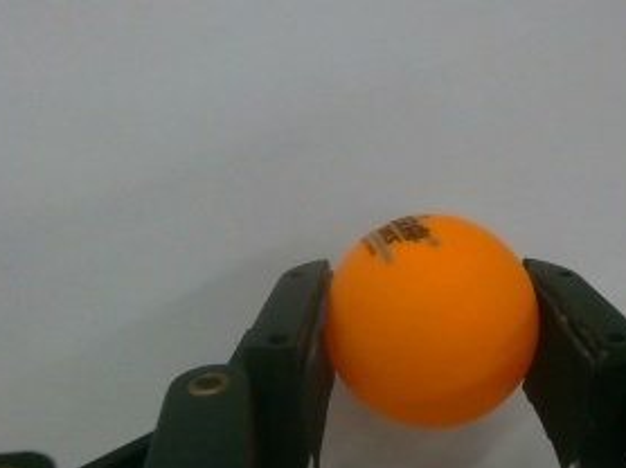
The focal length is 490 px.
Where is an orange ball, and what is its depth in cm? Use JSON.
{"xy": [433, 300], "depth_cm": 6.5}
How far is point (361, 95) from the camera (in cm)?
17.5
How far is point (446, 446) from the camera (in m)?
0.118
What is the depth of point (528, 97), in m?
0.187
